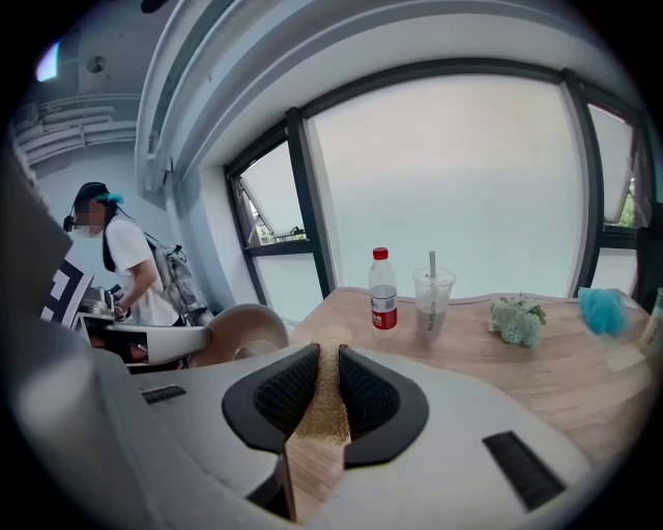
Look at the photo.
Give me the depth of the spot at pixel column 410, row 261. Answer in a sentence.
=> I'd say 2.6 feet.
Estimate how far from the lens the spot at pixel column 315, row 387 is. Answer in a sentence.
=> It's roughly 0.3 feet from the lens.
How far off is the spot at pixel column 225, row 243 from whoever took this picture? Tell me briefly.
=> 4.1 feet, roughly.
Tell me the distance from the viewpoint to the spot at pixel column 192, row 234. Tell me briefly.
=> About 4.9 feet from the camera.
